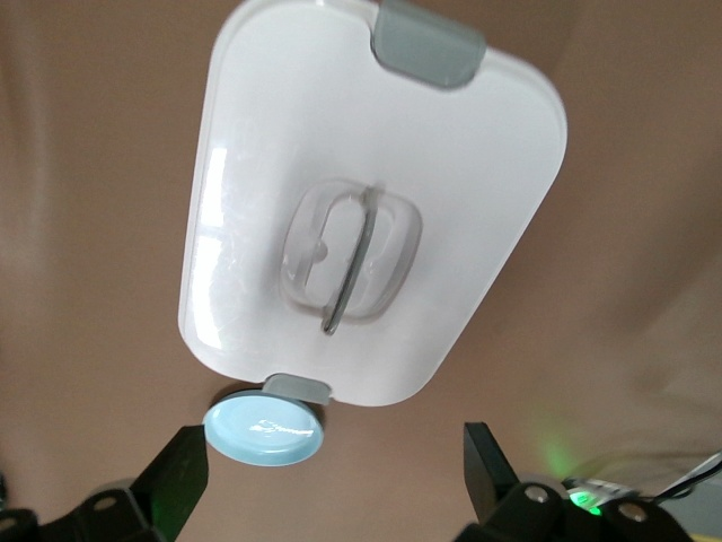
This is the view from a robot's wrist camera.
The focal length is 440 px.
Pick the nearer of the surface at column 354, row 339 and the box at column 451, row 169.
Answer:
the box at column 451, row 169
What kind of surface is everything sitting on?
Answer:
Everything is on a plain brown surface.
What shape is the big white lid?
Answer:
Rectangle with rounded corners
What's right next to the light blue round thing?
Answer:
A white lidded container with grey clips is right next to it.
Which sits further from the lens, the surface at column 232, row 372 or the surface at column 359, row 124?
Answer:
the surface at column 232, row 372
